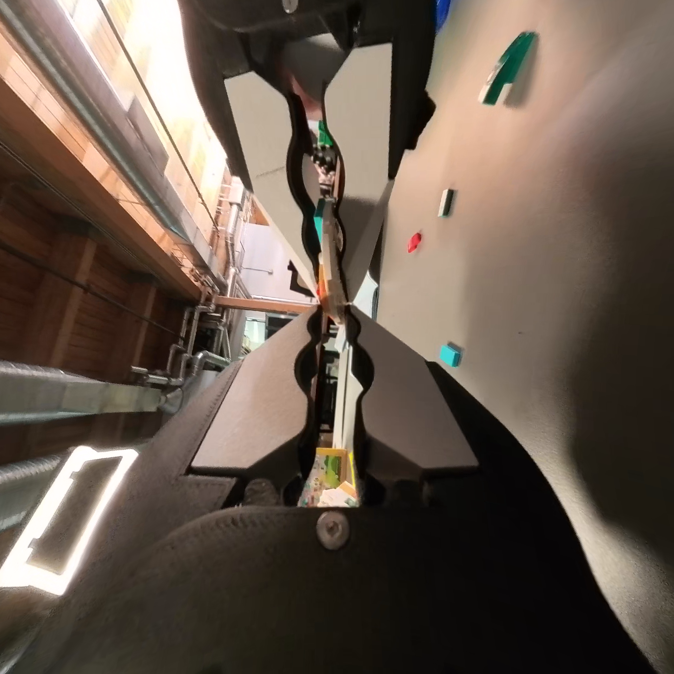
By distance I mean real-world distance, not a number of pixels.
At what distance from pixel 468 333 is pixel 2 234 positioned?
379.5cm

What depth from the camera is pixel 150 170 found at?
2.909 metres

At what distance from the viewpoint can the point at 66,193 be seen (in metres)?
2.498

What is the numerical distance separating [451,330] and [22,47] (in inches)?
125.66

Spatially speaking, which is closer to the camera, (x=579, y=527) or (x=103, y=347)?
(x=579, y=527)

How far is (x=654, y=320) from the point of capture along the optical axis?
0.065 meters

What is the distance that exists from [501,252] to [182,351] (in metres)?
5.602

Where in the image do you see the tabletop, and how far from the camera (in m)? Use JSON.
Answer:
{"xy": [547, 255], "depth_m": 0.097}

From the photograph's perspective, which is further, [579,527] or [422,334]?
[422,334]

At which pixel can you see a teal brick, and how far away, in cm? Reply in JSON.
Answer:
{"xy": [451, 354], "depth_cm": 15.0}

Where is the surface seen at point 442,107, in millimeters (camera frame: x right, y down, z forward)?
(78, -169, 209)

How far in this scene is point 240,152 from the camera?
0.122 metres

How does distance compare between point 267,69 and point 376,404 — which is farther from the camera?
point 267,69

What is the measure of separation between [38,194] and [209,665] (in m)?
3.905

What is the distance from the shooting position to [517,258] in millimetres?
112

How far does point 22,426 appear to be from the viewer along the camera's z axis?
2.525 metres

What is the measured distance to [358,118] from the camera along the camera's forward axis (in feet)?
0.354

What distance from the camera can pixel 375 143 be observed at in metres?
0.111

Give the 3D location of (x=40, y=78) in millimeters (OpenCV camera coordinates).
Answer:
(-2075, -1808, 1977)
